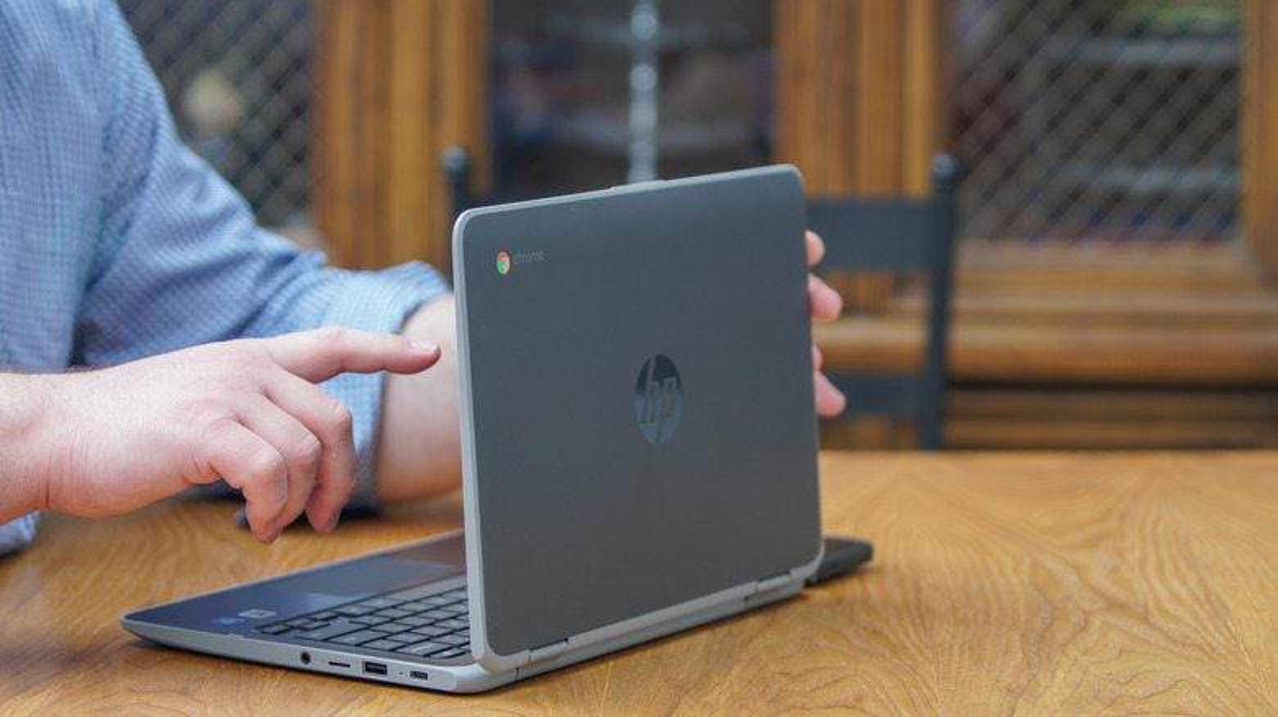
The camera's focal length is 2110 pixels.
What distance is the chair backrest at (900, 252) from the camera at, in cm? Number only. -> 198.5
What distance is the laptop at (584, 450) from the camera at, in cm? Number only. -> 93.2
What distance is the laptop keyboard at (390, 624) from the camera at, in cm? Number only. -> 95.0
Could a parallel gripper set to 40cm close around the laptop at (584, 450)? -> Yes.
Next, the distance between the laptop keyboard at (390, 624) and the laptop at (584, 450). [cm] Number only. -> 11.9
